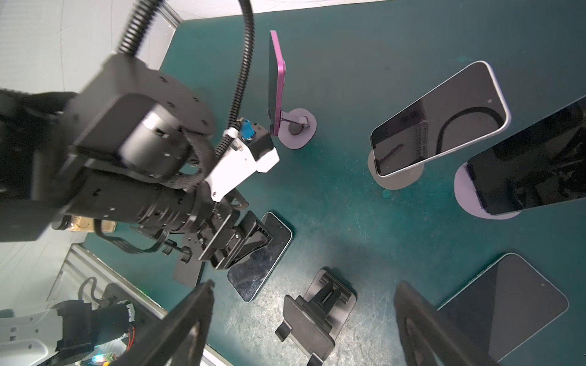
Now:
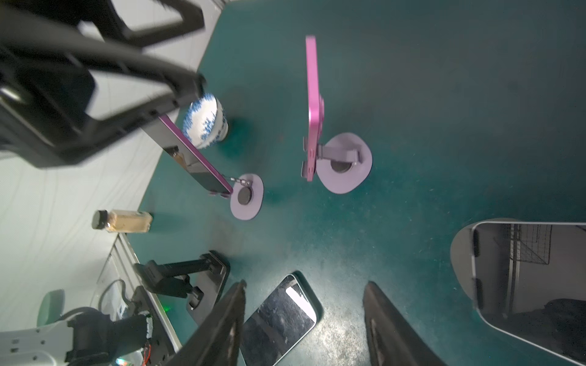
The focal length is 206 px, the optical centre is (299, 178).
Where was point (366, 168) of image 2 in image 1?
[313, 130]
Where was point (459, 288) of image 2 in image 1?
[374, 183]
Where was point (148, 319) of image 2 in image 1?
[129, 305]
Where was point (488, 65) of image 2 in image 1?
[373, 58]
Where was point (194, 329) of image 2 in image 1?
[183, 294]
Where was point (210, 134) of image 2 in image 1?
hidden
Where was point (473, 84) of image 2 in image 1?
[367, 69]
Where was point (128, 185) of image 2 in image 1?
hidden
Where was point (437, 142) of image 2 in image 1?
[352, 104]
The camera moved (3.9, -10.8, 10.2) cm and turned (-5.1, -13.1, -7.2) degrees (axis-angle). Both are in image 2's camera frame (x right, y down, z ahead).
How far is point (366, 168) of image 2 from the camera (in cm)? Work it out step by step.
Same point in image 1: (313, 130)
Lens distortion: small
Without the rotation = (313, 130) rotated by (5.1, 13.1, 7.2) degrees = (371, 113)
Parallax in y = 113 - 168 = -55 px
Pixels from centre = 113 - 178 = -65 px
Depth = (focal length · move down - pixels from centre · move ahead) / parallax = (206 · (-10.8) - (-65) · 10.2) / (-55) = (-2224.8 - (-663)) / (-55) = -1561.8 / (-55) = 28.4 cm
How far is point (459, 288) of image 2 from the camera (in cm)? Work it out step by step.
Same point in image 1: (374, 183)
Lens distortion: small, but non-square pixels can throw off triangulation
Depth ≈ 21.4 cm
